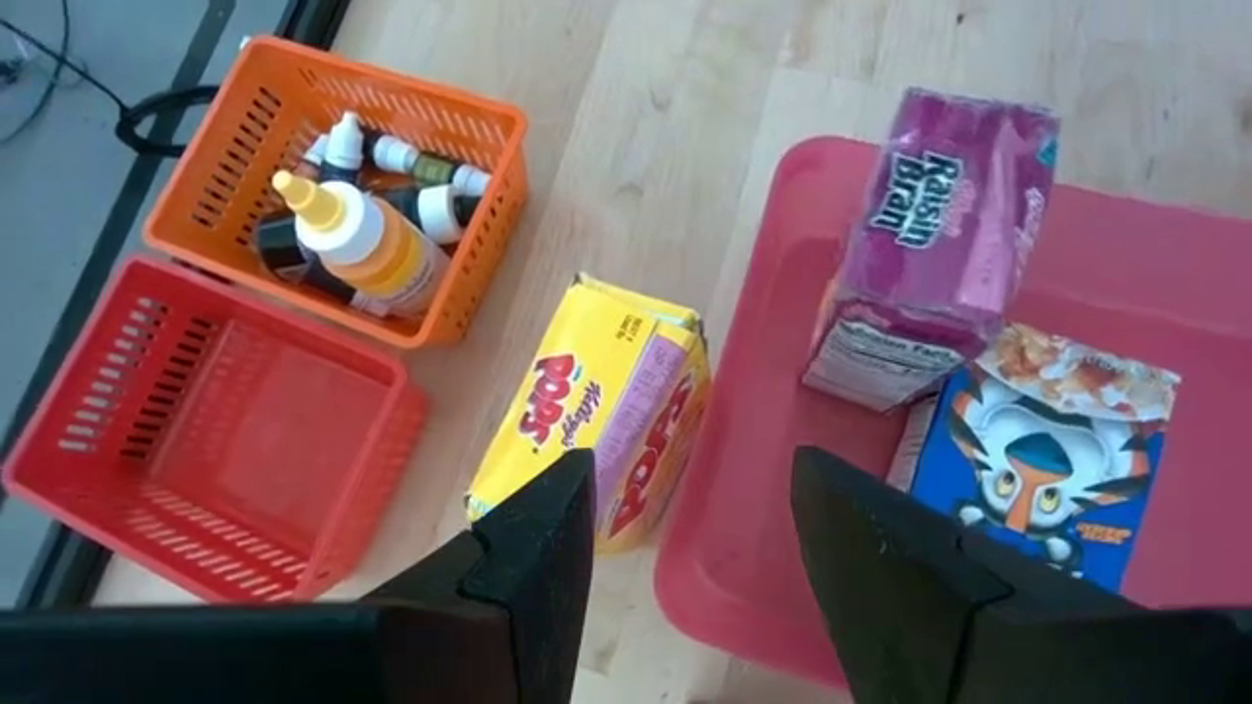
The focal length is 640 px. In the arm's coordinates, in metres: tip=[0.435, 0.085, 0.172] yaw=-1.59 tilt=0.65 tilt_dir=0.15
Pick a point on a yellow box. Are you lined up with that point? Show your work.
Yellow box: pixel (595, 423)
Going straight down, the gripper lands at: (706, 515)
Offset right in the image ≈ -0.025 m
Offset up in the image ≈ 0.018 m
Image right, in the arm's axes = (cos(yaw), sin(yaw)) = (cos(-1.59), sin(-1.59)) = (-0.019, -1.000)
Image up, in the arm's axes = (-sin(yaw), cos(yaw)) = (1.000, -0.019)
Move = offset right · image right + offset up · image up = -0.025 · (-0.019, -1.000) + 0.018 · (1.000, -0.019) = (0.018, 0.025) m
Goal = tip + move = (0.435, 0.085) + (0.018, 0.025) = (0.453, 0.110) m
Length of the move = √(0.018² + 0.025²) = 0.031 m
Lined up (within 0.02 m)? 0.031 ≥ 0.02, so no
